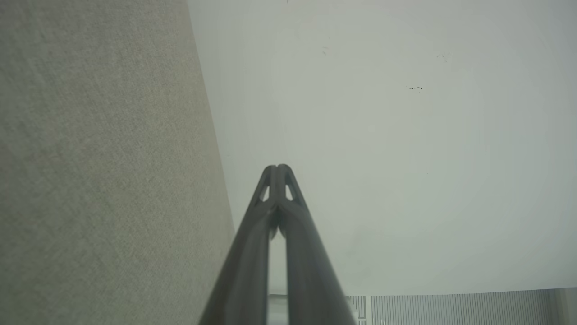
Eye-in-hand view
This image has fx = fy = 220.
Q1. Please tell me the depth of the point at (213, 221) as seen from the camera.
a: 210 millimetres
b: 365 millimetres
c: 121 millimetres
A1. b

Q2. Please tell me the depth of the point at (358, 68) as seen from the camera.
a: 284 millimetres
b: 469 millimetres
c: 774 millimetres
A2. b

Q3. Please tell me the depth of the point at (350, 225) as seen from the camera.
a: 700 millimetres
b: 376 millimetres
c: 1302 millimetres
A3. a

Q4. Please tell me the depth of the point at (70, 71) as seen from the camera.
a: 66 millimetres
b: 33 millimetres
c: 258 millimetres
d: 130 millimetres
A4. d

